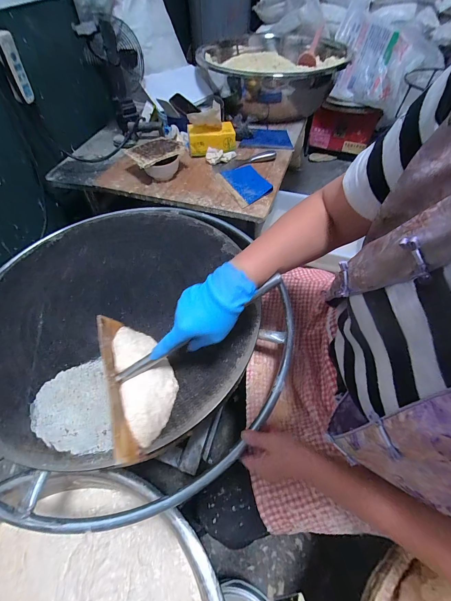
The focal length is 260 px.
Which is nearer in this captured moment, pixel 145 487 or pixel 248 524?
pixel 248 524

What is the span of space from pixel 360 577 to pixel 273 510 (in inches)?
22.72

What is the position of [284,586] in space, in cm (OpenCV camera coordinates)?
(15.5, 75.8, 69.8)

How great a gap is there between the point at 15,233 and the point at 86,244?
1.795 feet

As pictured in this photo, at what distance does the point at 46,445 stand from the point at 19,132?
1.11 meters

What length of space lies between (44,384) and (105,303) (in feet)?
0.58

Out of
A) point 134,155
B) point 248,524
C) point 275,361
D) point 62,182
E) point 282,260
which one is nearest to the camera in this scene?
point 282,260

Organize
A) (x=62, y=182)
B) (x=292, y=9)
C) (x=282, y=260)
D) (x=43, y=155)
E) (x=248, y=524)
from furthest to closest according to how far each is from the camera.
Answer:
(x=292, y=9)
(x=43, y=155)
(x=62, y=182)
(x=248, y=524)
(x=282, y=260)

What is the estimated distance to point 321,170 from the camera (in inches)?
77.15

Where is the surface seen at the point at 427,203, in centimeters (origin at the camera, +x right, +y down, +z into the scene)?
(18.3, -8.8, 23.8)

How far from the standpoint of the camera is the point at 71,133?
42.06 inches

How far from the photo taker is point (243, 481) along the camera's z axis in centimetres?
43.4

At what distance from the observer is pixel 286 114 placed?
3.361ft

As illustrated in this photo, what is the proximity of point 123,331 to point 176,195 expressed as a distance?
50.1cm

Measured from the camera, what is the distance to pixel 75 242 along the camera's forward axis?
2.066 ft

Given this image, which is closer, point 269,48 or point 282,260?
point 282,260

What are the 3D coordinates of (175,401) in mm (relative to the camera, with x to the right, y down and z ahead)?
(-80, 163, 424)

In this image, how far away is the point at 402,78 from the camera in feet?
4.26

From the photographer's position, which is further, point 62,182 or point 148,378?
point 62,182

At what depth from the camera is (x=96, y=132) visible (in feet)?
3.64

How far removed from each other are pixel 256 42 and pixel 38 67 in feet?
2.92

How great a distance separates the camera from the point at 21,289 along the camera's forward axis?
0.57 m

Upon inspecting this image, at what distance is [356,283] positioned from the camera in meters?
0.29
